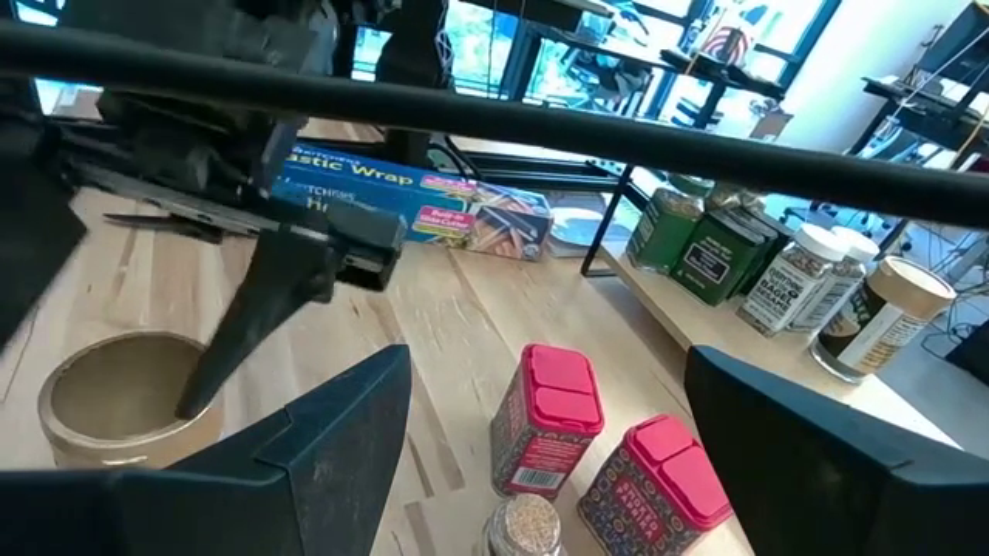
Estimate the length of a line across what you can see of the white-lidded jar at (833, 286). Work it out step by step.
Real span ≈ 10.3 cm
Edge pixels: (815, 329), (858, 233)
Span in pixels = sqrt((858 - 815)^2 + (329 - 233)^2) = 105 px
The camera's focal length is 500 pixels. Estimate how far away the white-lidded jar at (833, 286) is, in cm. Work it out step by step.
Distance = focal length * real span / span in pixels = 500 * 10.3 / 105 = 49.0 cm
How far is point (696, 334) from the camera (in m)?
0.464
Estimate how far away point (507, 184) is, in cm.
69.5
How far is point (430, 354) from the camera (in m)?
0.408
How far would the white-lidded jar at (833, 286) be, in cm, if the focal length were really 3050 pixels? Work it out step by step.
Distance = focal length * real span / span in pixels = 3050 * 10.3 / 105 = 299.2 cm
